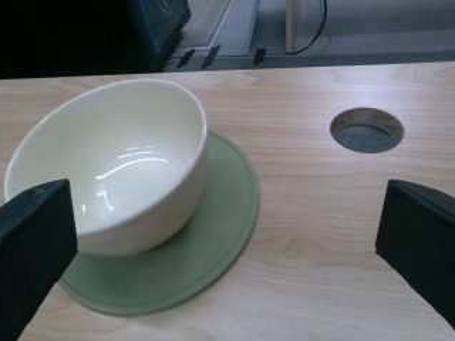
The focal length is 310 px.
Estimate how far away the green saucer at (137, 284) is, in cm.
20.2
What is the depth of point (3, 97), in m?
0.396
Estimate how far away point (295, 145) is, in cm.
23.7
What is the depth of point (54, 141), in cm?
21.2
